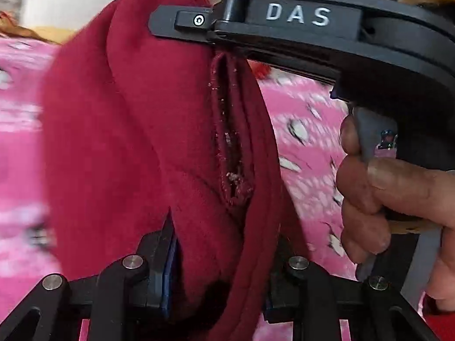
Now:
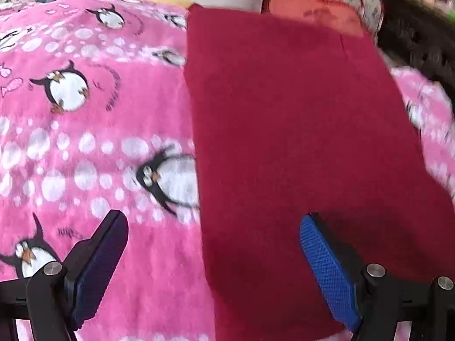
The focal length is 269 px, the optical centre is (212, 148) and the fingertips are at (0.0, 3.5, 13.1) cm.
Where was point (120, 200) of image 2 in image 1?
[21, 261]
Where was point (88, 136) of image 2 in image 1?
out of view
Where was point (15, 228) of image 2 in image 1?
out of view
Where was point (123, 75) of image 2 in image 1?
[9, 147]
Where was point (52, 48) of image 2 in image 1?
out of view
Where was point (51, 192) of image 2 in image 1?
out of view
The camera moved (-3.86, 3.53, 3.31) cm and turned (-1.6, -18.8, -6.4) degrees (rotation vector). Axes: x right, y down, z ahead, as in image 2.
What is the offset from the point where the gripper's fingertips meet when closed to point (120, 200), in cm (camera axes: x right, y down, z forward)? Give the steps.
Same point in image 1: (21, 261)
Lens distortion: too large to triangulate
Estimated depth: about 17.0 cm
Right of the camera: about -6.1 cm
Down from the camera: about 3.5 cm
Offset = (right, down, depth) - fingertips = (-6.1, 3.5, 17.0) - (0.0, 3.5, 13.1) = (-6.1, 0.0, 3.9) cm
Between the fingers? no
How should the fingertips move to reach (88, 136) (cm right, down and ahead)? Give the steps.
Same point in image 1: out of view, so can't triangulate
Estimated depth: about 17.6 cm
Right of the camera: about -8.8 cm
Down from the camera: about -0.9 cm
Offset = (right, down, depth) - fingertips = (-8.8, -0.9, 17.6) - (0.0, 3.5, 13.1) = (-8.8, -4.4, 4.5) cm
Between the fingers? no
